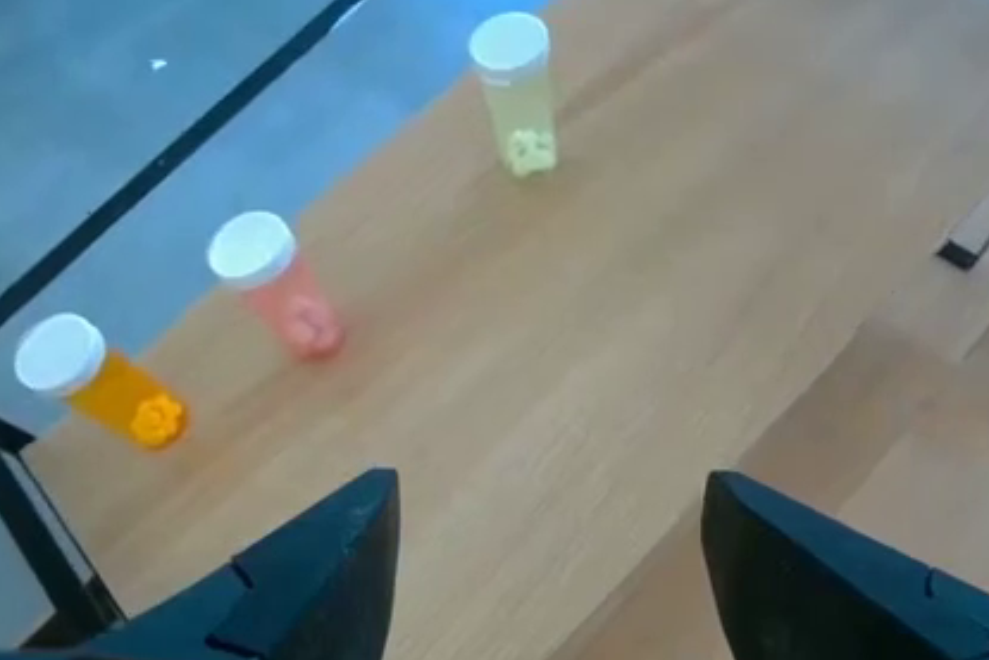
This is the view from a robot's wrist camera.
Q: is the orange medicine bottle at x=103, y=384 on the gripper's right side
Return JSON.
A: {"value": false}
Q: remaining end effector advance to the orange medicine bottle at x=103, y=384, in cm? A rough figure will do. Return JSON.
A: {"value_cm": 14}
